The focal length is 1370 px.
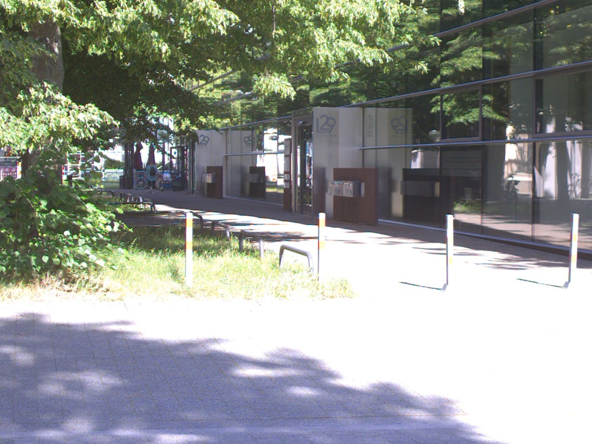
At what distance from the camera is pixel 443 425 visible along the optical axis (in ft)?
30.3

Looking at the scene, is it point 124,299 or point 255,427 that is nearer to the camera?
point 255,427

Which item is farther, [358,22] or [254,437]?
[358,22]

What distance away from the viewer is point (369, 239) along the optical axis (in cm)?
2512

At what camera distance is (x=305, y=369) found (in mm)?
11058

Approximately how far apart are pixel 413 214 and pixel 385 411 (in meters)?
24.1

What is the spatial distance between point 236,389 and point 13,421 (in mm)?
1841

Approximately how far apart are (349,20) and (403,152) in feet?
55.2

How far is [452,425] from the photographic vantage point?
365 inches

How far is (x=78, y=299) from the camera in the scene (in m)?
14.8

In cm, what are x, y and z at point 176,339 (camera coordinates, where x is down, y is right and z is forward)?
(106, -108, 1241)

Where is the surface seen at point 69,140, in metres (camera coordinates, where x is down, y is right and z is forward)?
(-0.76, -2.11, 12.76)

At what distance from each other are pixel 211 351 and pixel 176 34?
3.44m

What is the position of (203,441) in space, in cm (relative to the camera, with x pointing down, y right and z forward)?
(134, -57, 839)

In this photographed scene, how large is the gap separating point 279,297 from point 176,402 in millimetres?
5897

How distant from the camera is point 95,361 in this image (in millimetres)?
11132

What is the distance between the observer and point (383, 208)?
95.4 ft

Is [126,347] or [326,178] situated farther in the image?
[326,178]

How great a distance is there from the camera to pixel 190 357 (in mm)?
11537

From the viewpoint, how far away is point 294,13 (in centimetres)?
1662

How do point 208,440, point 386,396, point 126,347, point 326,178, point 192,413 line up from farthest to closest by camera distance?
point 326,178 > point 126,347 > point 386,396 > point 192,413 > point 208,440

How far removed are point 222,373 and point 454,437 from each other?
2.63 meters

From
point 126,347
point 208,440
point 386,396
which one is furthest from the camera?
point 126,347
